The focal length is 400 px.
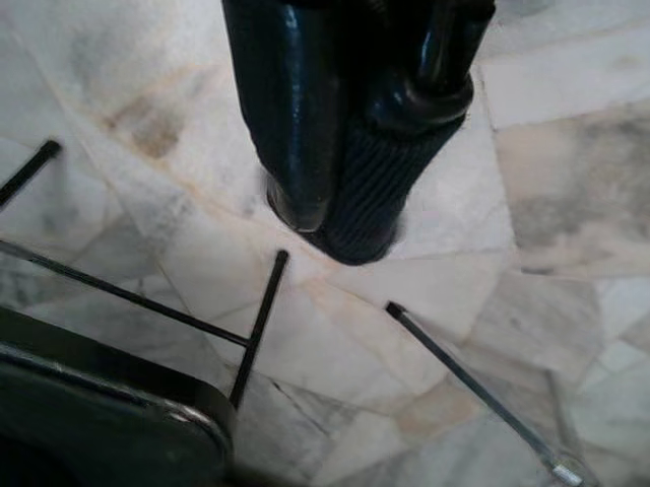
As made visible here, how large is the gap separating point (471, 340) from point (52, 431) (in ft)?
2.401

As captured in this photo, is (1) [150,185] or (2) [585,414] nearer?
(1) [150,185]

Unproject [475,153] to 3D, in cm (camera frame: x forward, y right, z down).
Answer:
(69.2, 25.3, -16.2)

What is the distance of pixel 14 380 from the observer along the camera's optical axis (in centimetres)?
32.5

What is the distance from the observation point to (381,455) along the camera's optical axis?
3.110 ft

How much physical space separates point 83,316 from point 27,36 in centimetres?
47.4

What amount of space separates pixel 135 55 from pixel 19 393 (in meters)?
0.494

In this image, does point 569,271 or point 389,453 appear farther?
point 389,453

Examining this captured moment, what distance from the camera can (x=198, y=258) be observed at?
0.733m

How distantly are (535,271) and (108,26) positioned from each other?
842 mm

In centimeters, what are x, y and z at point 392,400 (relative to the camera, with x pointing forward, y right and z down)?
(88.9, 14.3, 33.3)

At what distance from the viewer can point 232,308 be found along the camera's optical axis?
2.557ft

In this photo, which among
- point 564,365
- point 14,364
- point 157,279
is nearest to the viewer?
point 14,364

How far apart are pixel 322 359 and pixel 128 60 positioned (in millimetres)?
632

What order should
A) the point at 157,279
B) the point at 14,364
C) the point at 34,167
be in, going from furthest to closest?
the point at 157,279 > the point at 34,167 > the point at 14,364

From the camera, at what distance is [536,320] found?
0.837 meters

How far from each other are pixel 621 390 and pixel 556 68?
2.421 ft

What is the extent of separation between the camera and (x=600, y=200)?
744mm

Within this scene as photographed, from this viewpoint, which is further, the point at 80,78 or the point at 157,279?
the point at 157,279

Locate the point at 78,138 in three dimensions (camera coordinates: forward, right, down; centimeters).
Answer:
(64.3, -39.7, -17.6)

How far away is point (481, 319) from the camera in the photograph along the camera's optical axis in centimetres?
82.5

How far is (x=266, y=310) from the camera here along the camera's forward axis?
2.149ft

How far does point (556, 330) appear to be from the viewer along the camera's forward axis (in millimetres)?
850
